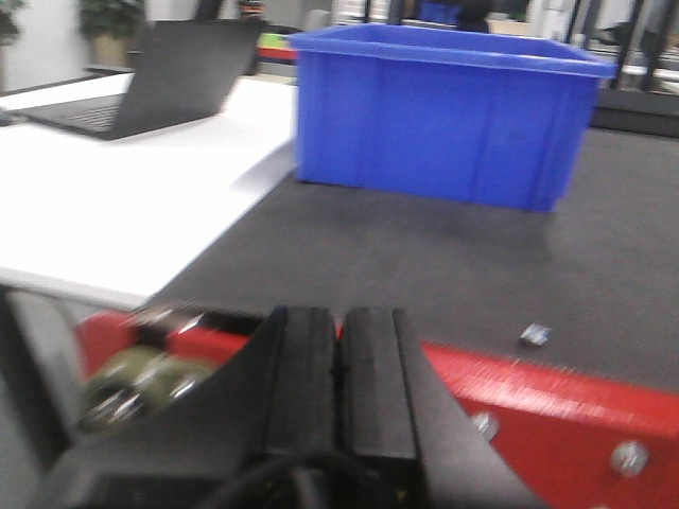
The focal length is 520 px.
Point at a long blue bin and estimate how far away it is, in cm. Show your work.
Pixel: (425, 111)
Endpoints: (299, 93), (583, 131)
Size in pixels = √((583 - 299)² + (131 - 93)²) = 287 px
True size ≈ 31.4 cm
Distance = focal length · true size / size in pixels = 520 · 31.4 / 287 = 56.9 cm
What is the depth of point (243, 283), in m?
0.425
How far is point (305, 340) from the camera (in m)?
0.104
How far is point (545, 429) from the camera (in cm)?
30.2
